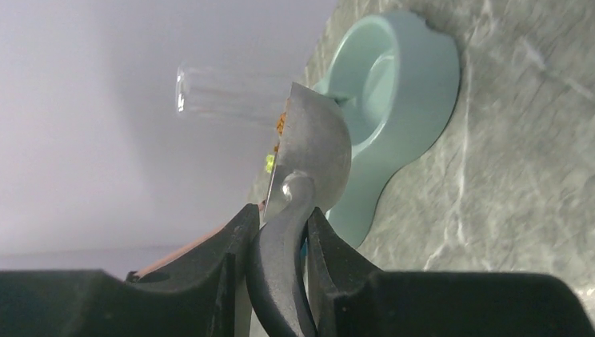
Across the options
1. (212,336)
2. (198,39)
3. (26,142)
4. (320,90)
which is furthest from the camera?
(26,142)

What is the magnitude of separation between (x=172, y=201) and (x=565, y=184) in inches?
33.76

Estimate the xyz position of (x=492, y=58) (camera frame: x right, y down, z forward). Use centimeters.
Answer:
(15.1, -8.5, 26.9)

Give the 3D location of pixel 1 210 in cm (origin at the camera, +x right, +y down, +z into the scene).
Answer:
(-71.3, 10.0, 82.3)

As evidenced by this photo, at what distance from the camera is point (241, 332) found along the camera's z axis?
101 millimetres

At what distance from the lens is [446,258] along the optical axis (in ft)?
0.985

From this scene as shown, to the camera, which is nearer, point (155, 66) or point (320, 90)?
point (320, 90)

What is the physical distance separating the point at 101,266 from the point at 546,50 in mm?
1188

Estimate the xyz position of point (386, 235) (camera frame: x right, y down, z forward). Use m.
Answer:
(0.096, 0.073, 0.376)

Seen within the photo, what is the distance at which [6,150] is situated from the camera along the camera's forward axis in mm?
667

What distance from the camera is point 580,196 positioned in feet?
0.685

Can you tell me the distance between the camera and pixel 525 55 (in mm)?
245

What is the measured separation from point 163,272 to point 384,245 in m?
0.333

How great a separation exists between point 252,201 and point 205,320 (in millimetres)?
824

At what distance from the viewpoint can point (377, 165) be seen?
0.350 metres

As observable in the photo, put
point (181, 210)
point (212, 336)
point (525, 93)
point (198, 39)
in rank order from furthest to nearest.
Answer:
point (181, 210) > point (198, 39) > point (525, 93) > point (212, 336)

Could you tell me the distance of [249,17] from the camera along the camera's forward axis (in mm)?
512

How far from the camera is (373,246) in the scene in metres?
0.398

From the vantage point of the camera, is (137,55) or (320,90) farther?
(137,55)

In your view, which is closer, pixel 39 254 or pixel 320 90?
pixel 320 90

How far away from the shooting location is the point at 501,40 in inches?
10.34

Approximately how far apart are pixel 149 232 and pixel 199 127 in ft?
1.648

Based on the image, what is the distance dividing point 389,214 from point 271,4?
34.3 centimetres
